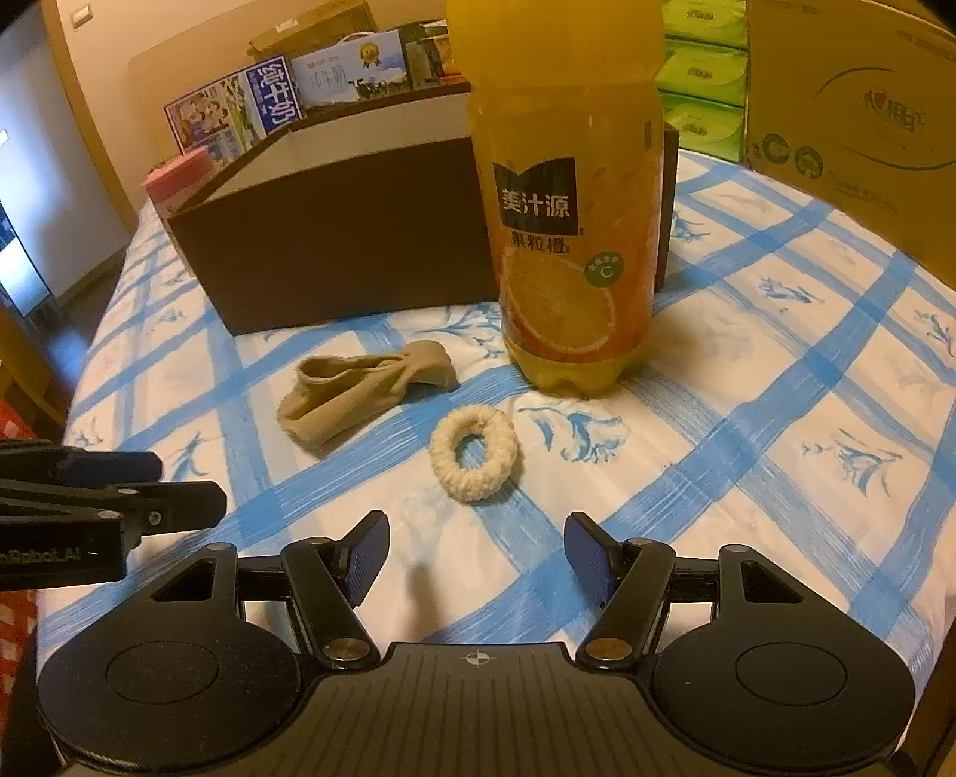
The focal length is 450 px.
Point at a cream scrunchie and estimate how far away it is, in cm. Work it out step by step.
Position in the image: (486, 422)
Endpoints: (436, 476), (512, 426)
Size in pixels = √((512 − 436)² + (476 − 426)²) = 91 px
Real size ≈ 4.3 cm
Depth = focal length × real size / size in pixels = 450 × 4.3 / 91 = 21.3 cm
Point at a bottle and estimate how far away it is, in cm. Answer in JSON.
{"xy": [566, 103], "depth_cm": 13.0}
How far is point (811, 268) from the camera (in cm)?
28.8
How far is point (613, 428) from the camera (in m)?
0.22
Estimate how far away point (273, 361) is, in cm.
29.7
